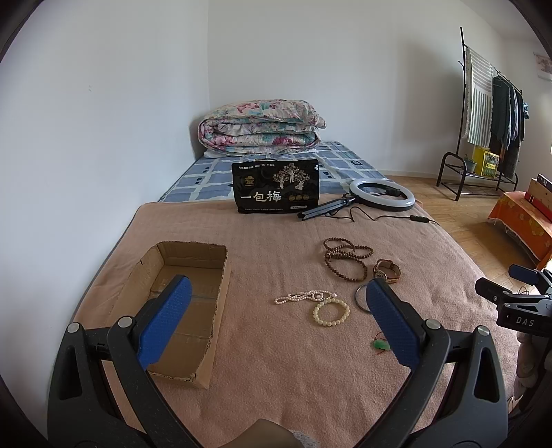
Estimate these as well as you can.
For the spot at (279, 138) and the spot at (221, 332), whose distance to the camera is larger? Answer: The spot at (279, 138).
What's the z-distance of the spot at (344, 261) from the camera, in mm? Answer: 438 millimetres.
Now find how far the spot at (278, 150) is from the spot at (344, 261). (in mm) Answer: 947 millimetres.
